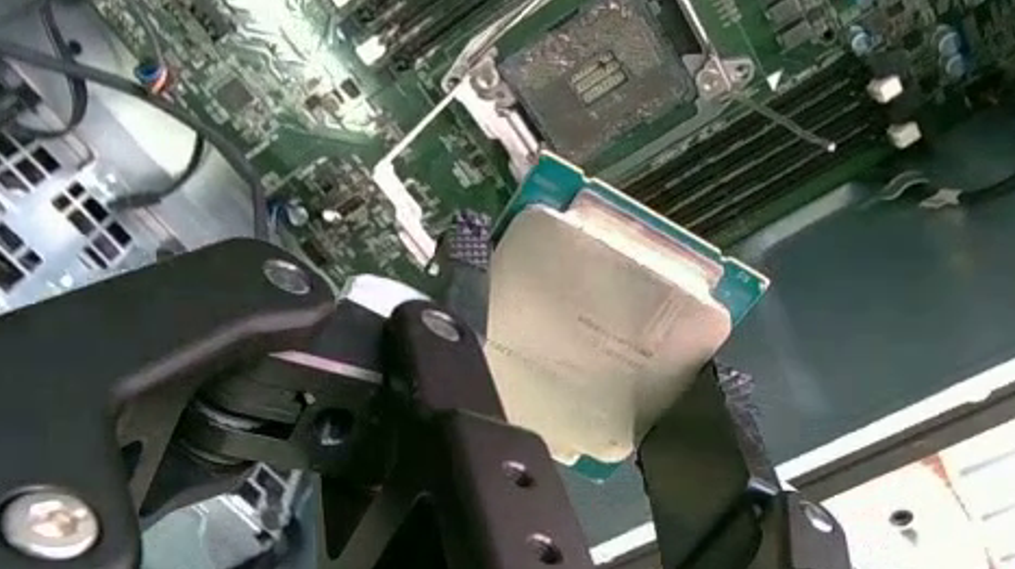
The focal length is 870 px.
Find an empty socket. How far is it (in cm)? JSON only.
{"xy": [592, 81], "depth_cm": 32.7}
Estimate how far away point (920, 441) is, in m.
0.237
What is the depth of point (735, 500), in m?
0.128
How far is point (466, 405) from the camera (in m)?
0.097
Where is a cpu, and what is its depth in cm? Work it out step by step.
Location: (613, 287)
Edges: (489, 266), (686, 382)
Apparent size = sqrt((686 - 489)^2 + (382 - 266)^2) = 229 px
True size: about 4.0 cm
Distance = focal length * true size / apparent size = 870 * 4.0 / 229 = 15.2 cm
